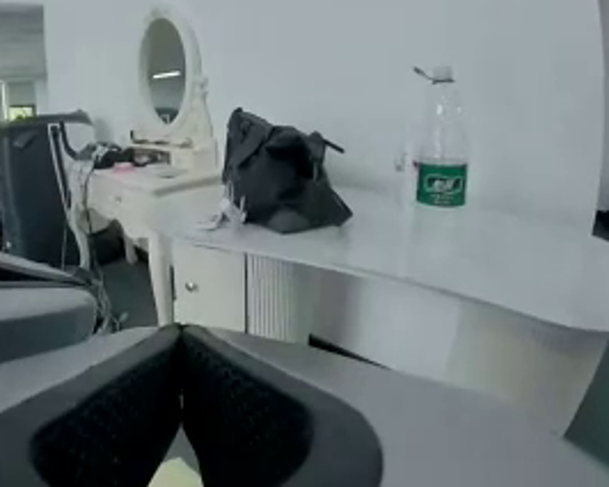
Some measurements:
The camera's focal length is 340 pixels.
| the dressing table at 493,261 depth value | 0.62 m |
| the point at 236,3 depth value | 1.15 m |
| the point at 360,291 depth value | 1.32 m |
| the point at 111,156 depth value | 1.45 m |
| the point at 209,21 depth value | 1.26 m |
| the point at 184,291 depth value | 0.88 m |
